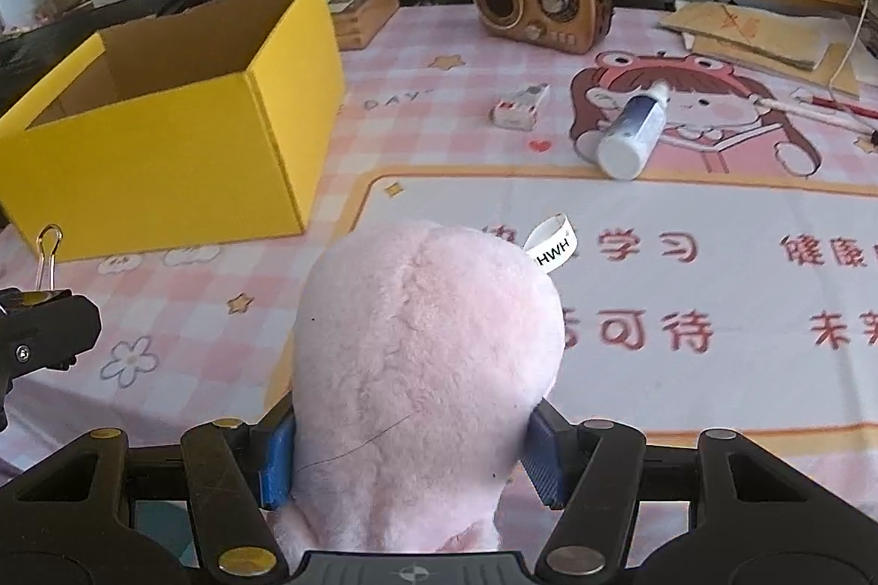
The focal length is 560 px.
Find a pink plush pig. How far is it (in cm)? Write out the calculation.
Pixel: (429, 334)
Endpoints: (293, 386), (530, 413)
Apparent size = sqrt((530 - 293)^2 + (413 - 386)^2) = 239 px
Real size: about 5.0 cm
Distance = focal length * real size / apparent size = 560 * 5.0 / 239 = 11.7 cm
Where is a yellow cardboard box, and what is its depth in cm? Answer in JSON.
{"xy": [179, 132], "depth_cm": 30.1}
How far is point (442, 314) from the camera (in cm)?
11.4
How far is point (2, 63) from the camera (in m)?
0.778
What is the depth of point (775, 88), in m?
0.426
